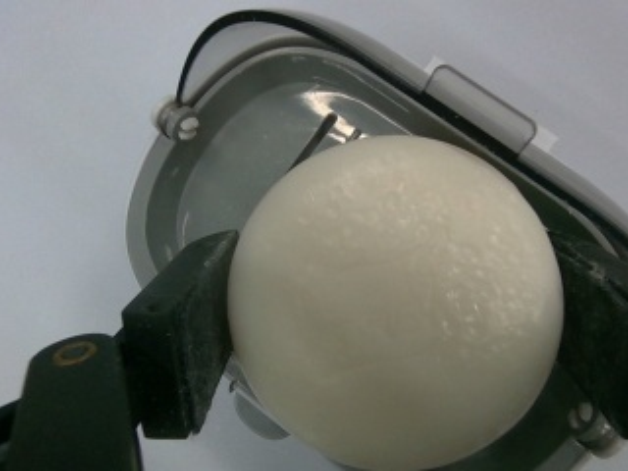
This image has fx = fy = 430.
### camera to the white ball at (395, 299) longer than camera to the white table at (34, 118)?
No.

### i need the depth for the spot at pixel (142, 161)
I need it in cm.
16.9

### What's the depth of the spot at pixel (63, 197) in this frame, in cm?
17.7

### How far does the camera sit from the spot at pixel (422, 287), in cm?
7.3

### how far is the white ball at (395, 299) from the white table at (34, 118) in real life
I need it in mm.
176

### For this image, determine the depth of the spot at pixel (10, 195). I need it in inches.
7.2

